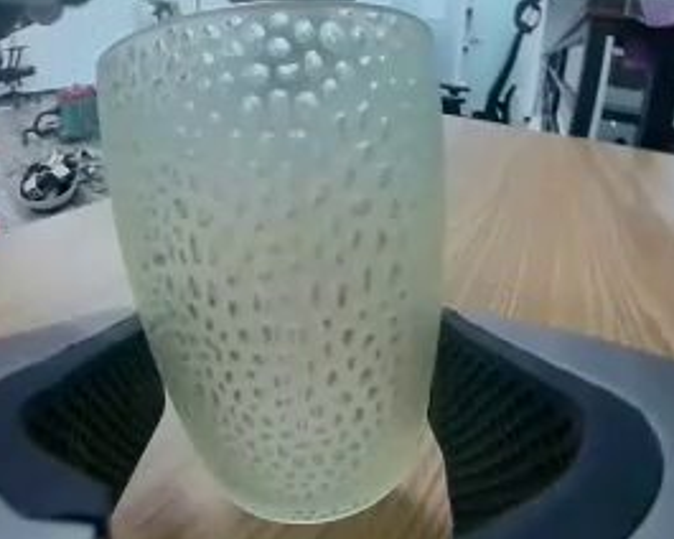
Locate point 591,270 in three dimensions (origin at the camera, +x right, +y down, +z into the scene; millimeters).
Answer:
(161, 10, 233)

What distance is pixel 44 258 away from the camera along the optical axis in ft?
0.639

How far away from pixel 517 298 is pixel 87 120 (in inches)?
135.63

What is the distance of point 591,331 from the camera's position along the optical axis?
0.613 feet

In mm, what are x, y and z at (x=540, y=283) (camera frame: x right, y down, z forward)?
(118, 13, 221)

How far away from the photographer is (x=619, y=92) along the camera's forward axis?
537.9cm

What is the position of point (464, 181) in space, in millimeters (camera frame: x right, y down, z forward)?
(123, -78, 356)

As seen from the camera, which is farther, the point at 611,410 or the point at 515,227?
the point at 515,227

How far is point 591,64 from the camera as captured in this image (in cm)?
59.6

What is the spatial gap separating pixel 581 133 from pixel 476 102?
15.459ft

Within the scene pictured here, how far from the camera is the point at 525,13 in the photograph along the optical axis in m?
1.501

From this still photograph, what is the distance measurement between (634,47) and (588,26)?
9.9cm

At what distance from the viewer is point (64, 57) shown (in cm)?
379.1

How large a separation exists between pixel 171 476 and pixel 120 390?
0.186 feet

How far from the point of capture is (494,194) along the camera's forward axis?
0.334m

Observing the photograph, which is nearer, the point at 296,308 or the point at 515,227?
the point at 296,308

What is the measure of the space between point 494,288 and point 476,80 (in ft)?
17.348

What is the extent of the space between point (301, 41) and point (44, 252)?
0.230 metres

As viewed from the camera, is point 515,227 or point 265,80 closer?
point 265,80

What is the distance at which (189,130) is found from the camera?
0.168ft

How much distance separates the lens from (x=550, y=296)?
211mm
